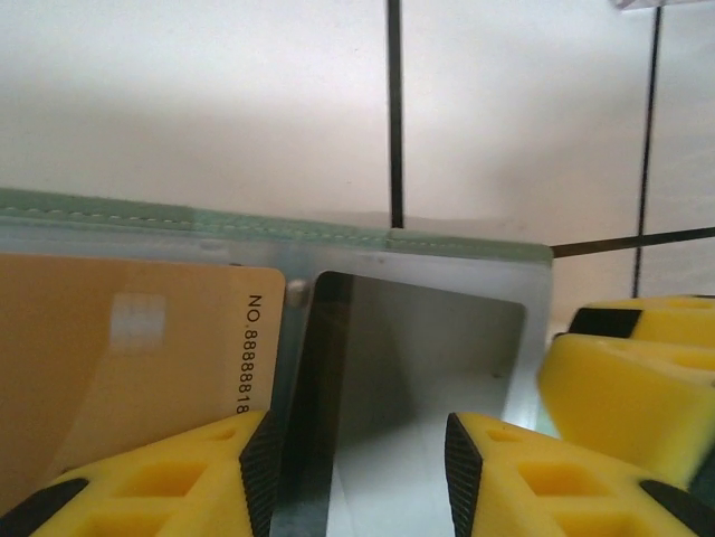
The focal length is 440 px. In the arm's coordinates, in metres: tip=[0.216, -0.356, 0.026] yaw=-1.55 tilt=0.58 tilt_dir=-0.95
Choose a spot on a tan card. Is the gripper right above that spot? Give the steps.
Tan card: at (125, 355)
Where the gripper would land: (344, 415)
Gap right in the image ≈ -0.043 m
Gap up in the image ≈ 0.023 m
Image right, in the arm's axes = (cos(yaw), sin(yaw)) = (cos(-1.55), sin(-1.55)) = (0.021, -1.000)
Image up, in the arm's axes = (-sin(yaw), cos(yaw)) = (1.000, 0.021)
Move = gap right × image right + gap up × image up = -0.043 × (0.021, -1.000) + 0.023 × (1.000, 0.021) = (0.022, 0.043) m
New position = tip + move = (0.216, -0.356) + (0.022, 0.043) = (0.238, -0.313) m
Distance to move = √(0.022² + 0.043²) = 0.048 m
Lined up (within 0.02 m)? 0.048 ≥ 0.02, so no
